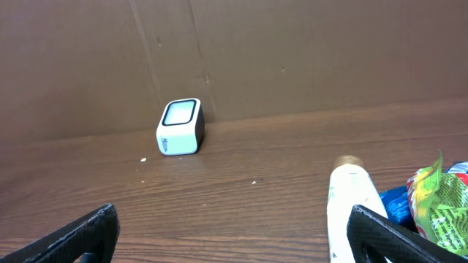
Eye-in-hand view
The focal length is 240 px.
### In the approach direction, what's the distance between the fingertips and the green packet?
approximately 11.3 centimeters

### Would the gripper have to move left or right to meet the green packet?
right

